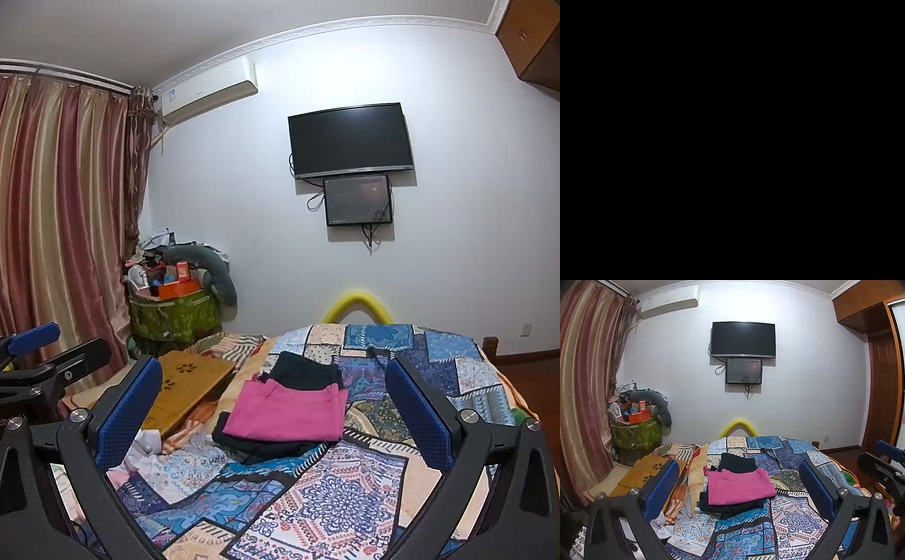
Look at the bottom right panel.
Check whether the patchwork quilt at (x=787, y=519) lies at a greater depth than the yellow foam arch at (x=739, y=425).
nope
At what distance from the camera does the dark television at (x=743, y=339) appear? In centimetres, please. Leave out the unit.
143.8
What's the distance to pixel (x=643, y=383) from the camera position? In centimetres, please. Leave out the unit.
163.0
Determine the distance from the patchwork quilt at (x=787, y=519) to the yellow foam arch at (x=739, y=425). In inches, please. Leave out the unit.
56.1
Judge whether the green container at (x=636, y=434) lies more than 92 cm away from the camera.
yep
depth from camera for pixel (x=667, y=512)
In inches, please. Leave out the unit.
19.5
